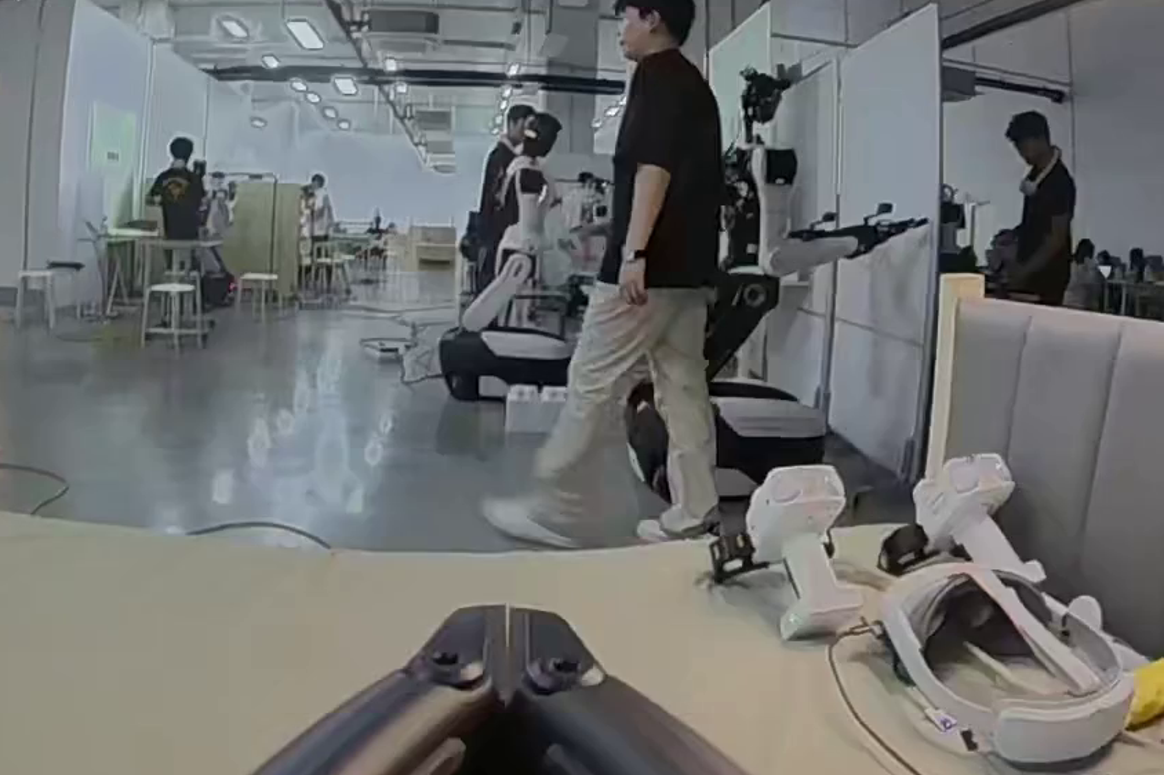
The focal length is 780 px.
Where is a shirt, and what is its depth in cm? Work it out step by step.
Location: (668, 128)
Edges: (657, 287), (679, 51)
Span in pixels = √((679 - 657)² + (287 - 51)²) = 237 px
Physical span ≈ 70.3 cm
Depth = focal length × physical span / span in pixels = 780 × 70.3 / 237 = 231.4 cm
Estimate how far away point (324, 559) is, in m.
0.943
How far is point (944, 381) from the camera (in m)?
1.055
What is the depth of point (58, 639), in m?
0.650
